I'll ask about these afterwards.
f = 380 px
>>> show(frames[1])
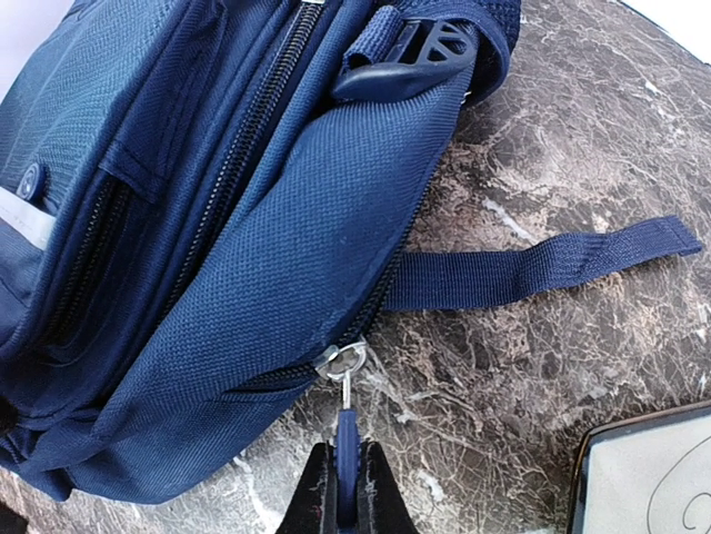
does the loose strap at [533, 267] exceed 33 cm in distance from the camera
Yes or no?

no

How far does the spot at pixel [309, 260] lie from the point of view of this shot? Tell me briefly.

Roughly 8.2 cm from the viewpoint.

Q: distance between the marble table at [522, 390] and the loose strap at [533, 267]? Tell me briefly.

roughly 4.9 cm

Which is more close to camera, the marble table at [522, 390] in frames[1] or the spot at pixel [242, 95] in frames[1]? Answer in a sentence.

It looks like the spot at pixel [242, 95] in frames[1] is nearer.

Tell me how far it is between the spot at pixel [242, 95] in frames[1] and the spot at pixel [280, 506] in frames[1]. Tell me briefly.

About 16.0 cm apart.

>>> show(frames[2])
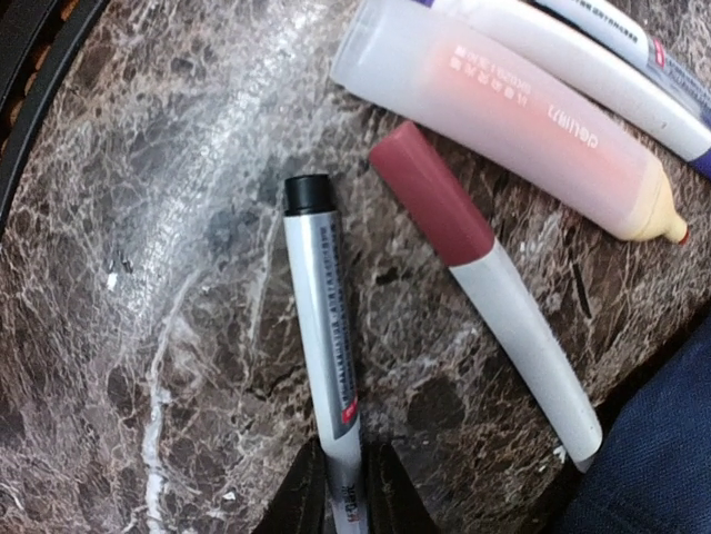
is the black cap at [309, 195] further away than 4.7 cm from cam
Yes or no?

yes

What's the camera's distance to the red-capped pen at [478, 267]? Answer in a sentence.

I'd say 7.5 cm.

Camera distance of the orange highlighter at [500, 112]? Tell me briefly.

About 6.4 cm from the camera.

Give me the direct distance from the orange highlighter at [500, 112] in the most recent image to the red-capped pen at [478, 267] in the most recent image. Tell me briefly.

Just about 3.2 cm.

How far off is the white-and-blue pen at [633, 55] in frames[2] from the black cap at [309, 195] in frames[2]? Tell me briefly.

Close to 8.9 cm.

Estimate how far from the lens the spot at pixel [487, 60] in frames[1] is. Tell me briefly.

Looks like 10.9 cm.

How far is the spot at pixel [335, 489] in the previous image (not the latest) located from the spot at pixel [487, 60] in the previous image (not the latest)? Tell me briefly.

approx 13.3 cm

